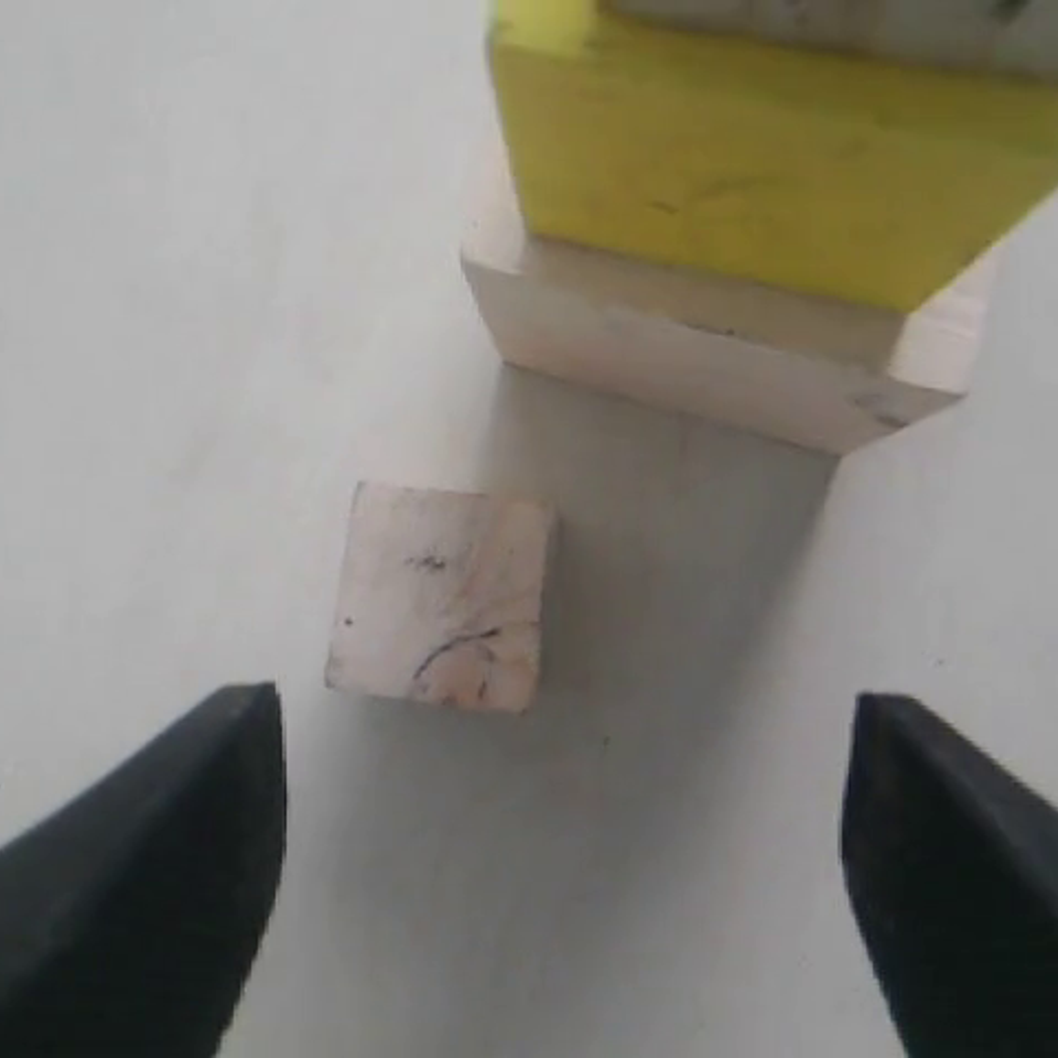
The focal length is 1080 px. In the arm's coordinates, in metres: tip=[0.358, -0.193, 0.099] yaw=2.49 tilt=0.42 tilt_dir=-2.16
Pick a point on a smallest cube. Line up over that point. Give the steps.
Smallest cube: at (444, 567)
Spot straight below the gripper: (586, 659)
Offset right in the image ≈ -0.027 m
Offset up in the image ≈ 0.020 m
Image right, in the arm's axes = (cos(yaw), sin(yaw)) = (cos(2.49), sin(2.49)) = (-0.795, 0.606)
Image up, in the arm's axes = (-sin(yaw), cos(yaw)) = (-0.606, -0.795)
Move = offset right × image right + offset up × image up = -0.027 × (-0.795, 0.606) + 0.020 × (-0.606, -0.795) = (0.009, -0.032) m
Goal = tip + move = (0.358, -0.193) + (0.009, -0.032) = (0.367, -0.225) m
Distance to move = √(0.009² + (-0.032)²) = 0.033 m
Lined up already (within 0.02 m)? 0.033 ≥ 0.02, so no
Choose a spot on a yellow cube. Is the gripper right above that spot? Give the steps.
Yellow cube: at (752, 159)
Spot straight below the gripper: (586, 659)
Offset right in the image ≈ 0.019 m
Offset up in the image ≈ 0.066 m
Image right, in the arm's axes = (cos(yaw), sin(yaw)) = (cos(2.49), sin(2.49)) = (-0.795, 0.606)
Image up, in the arm's axes = (-sin(yaw), cos(yaw)) = (-0.606, -0.795)
Move = offset right × image right + offset up × image up = 0.019 × (-0.795, 0.606) + 0.066 × (-0.606, -0.795) = (-0.055, -0.041) m
Goal = tip + move = (0.358, -0.193) + (-0.055, -0.041) = (0.303, -0.234) m
Distance to move = √((-0.055)² + (-0.041)²) = 0.069 m
Lined up (within 0.02 m)? 0.069 ≥ 0.02, so no
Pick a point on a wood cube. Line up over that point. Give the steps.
Wood cube: at (816, 373)
Spot straight below the gripper: (586, 659)
Offset right in the image ≈ 0.037 m
Offset up in the image ≈ 0.052 m
Image right, in the arm's axes = (cos(yaw), sin(yaw)) = (cos(2.49), sin(2.49)) = (-0.795, 0.606)
Image up, in the arm's axes = (-sin(yaw), cos(yaw)) = (-0.606, -0.795)
Move = offset right × image right + offset up × image up = 0.037 × (-0.795, 0.606) + 0.052 × (-0.606, -0.795) = (-0.061, -0.019) m
Goal = tip + move = (0.358, -0.193) + (-0.061, -0.019) = (0.297, -0.212) m
Distance to move = √((-0.061)² + (-0.019)²) = 0.064 m
Lined up already (within 0.02 m)? 0.064 ≥ 0.02, so no
